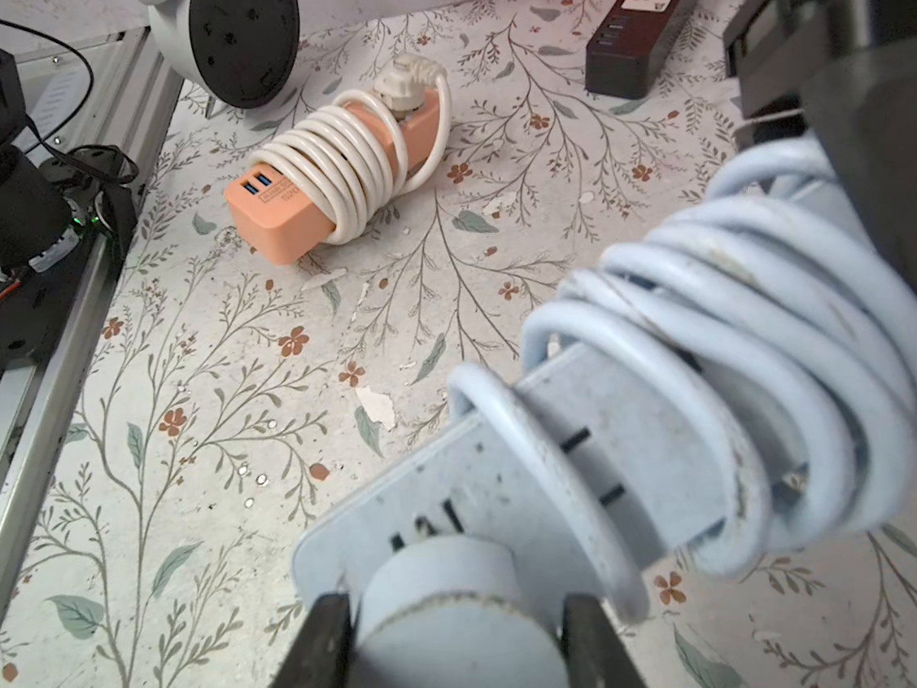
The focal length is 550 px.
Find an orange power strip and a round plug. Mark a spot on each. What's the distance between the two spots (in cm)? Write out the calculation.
Orange power strip: at (276, 221), depth ≈ 31.6 cm
Round plug: at (452, 670), depth ≈ 7.9 cm
Difference in the image plane ≈ 14.5 cm
Depth difference = 31.6 - 7.9 = 23.7 cm
Distance = √(difference in the image plane² + depth difference²) = √(14.5² + 23.7²) = 27.8 cm
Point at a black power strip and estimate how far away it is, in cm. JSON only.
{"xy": [643, 24], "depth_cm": 41.6}
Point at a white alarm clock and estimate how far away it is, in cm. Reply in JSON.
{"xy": [216, 2], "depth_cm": 40.5}
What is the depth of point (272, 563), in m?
0.260
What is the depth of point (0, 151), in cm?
33.9
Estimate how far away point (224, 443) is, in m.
0.300
